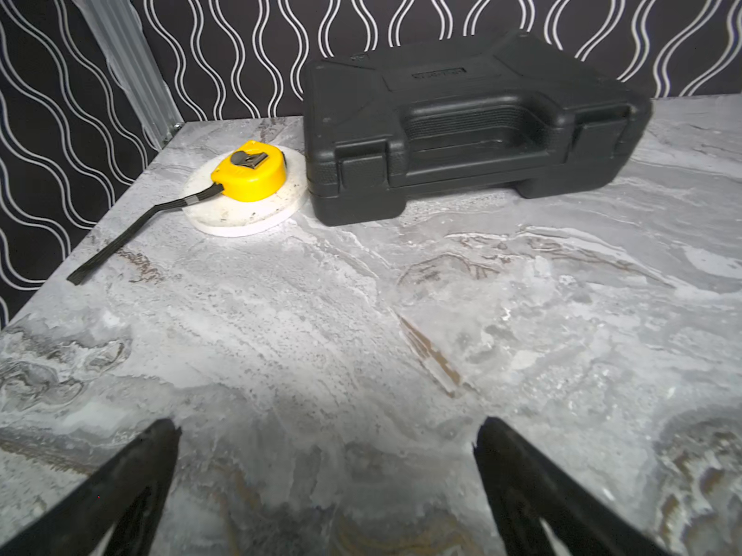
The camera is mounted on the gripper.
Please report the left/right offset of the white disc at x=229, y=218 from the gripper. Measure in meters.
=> left 0.082m
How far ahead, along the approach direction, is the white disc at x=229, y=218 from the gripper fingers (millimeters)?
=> ~180mm
